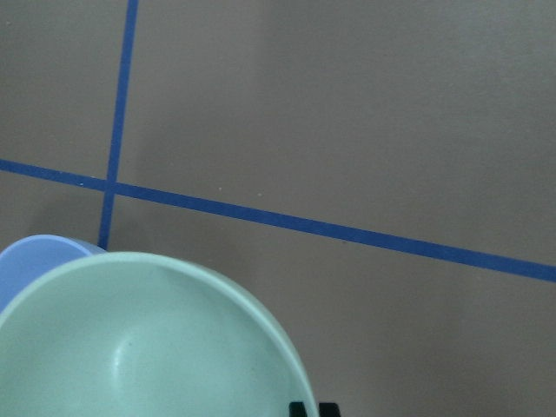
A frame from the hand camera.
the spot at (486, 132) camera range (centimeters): 26
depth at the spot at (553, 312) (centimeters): 25
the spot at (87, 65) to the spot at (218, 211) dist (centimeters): 17
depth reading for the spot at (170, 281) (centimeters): 18
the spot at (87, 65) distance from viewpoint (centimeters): 34
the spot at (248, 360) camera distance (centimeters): 19
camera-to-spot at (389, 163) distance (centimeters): 27
